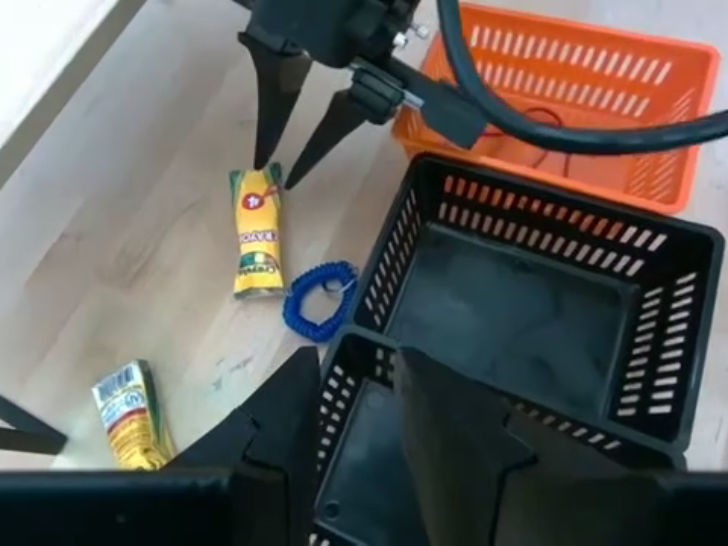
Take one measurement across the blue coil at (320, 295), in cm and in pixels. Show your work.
Actual span ≈ 5.0 cm
Edge pixels: (304, 336), (333, 263)
Apparent span = √((333 − 304)² + (336 − 263)²) = 79 px
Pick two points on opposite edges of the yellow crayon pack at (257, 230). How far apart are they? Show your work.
Actual span ≈ 2.6 cm
Edge pixels: (236, 231), (277, 230)
Apparent span = √((277 − 236)² + (231 − 230)²) = 41 px
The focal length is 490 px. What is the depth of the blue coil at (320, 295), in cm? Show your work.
Depth = focal length × actual span / apparent span = 490 × 5.0 / 79 = 31.0 cm
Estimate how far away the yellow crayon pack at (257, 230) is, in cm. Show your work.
Depth = focal length × actual span / apparent span = 490 × 2.6 / 41 = 31.1 cm
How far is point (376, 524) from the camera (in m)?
0.254
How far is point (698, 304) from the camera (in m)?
0.226
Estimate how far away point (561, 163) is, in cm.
31.8
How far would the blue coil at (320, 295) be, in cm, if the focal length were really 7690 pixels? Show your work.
Depth = focal length × actual span / apparent span = 7690 × 5.0 / 79 = 486.7 cm
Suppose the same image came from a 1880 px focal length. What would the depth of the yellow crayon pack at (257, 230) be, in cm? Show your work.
Depth = focal length × actual span / apparent span = 1880 × 2.6 / 41 = 119.2 cm
